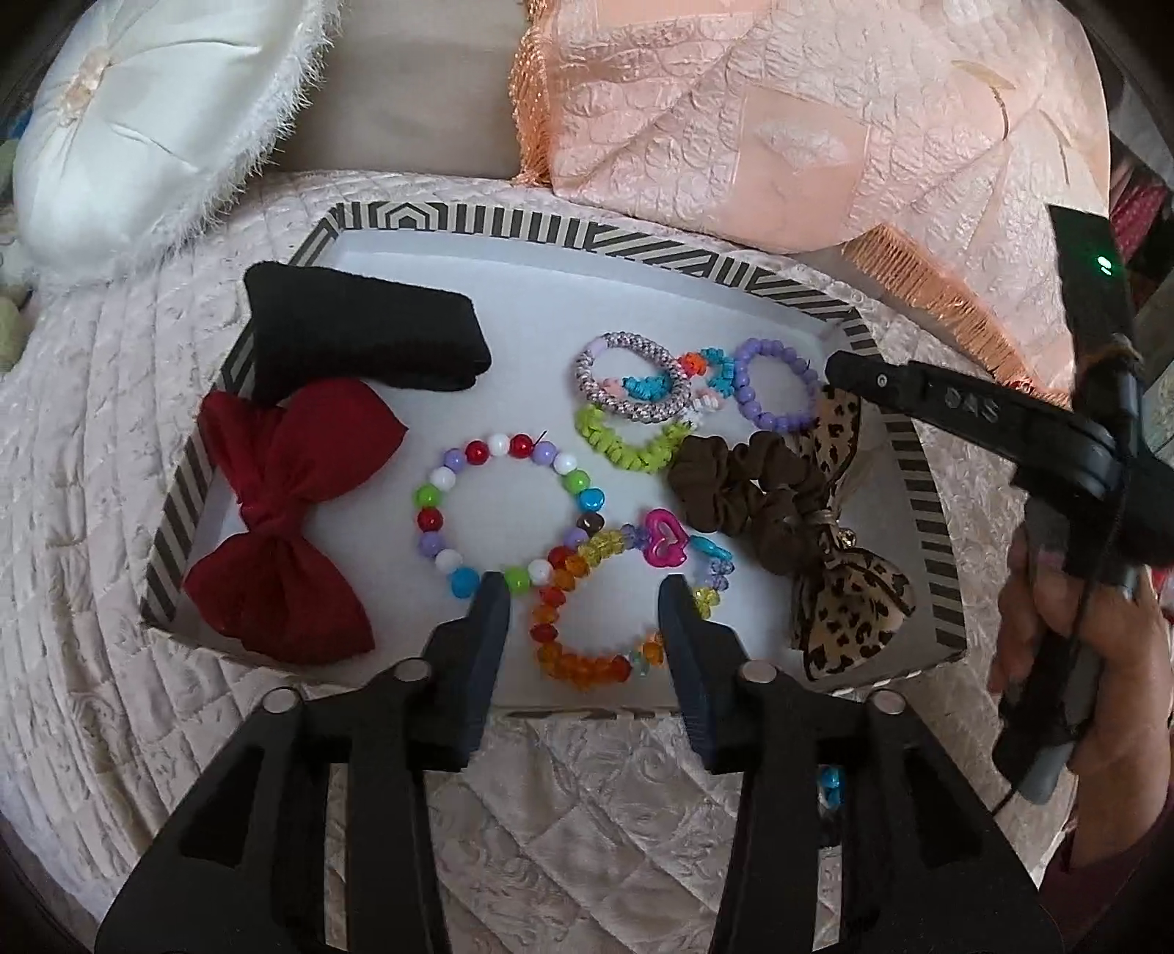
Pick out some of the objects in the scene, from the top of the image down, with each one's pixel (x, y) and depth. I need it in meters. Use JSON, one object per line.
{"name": "black folded cloth", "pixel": [309, 324], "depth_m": 0.137}
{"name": "multicolored beaded bracelet", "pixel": [695, 364], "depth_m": 0.222}
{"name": "multicolored beaded bracelet", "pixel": [679, 397], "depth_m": 0.208}
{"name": "purple beaded bracelet", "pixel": [750, 408], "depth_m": 0.217}
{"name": "multicolored beaded bracelet", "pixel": [657, 454], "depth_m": 0.189}
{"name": "brown scrunchie", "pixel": [761, 489], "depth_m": 0.176}
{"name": "multicolored beaded bracelet", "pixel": [464, 580], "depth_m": 0.148}
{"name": "red fabric bow", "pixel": [265, 588], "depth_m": 0.116}
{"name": "leopard print bow", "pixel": [849, 601], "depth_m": 0.145}
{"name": "multicolored beaded bracelet", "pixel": [558, 662], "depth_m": 0.142}

